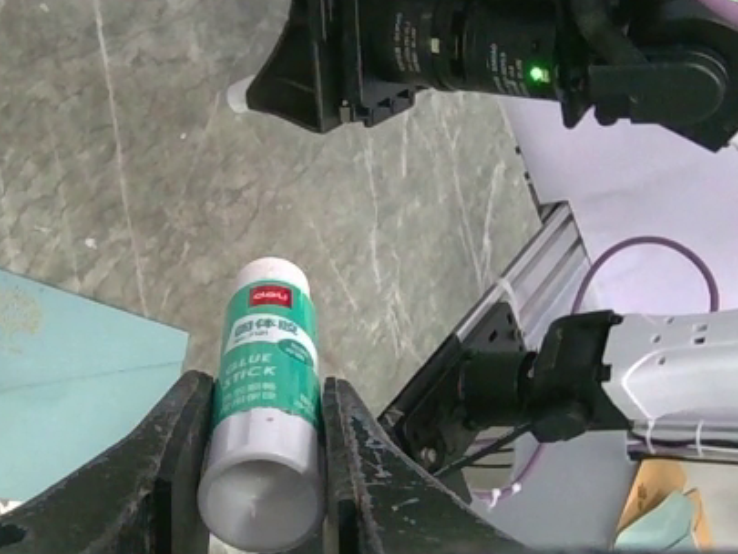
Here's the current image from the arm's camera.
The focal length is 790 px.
(1) I want to know how far the spot at pixel (631, 467) is from the camera. No need to be exact.
Solution: around 94 centimeters
(2) Am I right that the spot at pixel (565, 159) is closer to the camera than the spot at pixel (314, 465), or not?
Solution: nope
(3) Estimate the distance from the camera to the spot at pixel (689, 199). No need to be exact.
Solution: around 81 centimeters
(4) In terms of distance to the camera, which is greater: the spot at pixel (673, 164) or the spot at pixel (729, 31)?
Solution: the spot at pixel (673, 164)
(5) I'd like the distance from the camera to the spot at pixel (720, 245). No need to be exact.
Solution: around 82 centimeters
(6) Say how far the spot at pixel (720, 245) is from the spot at pixel (565, 159). No need to be exact.
Solution: around 18 centimeters
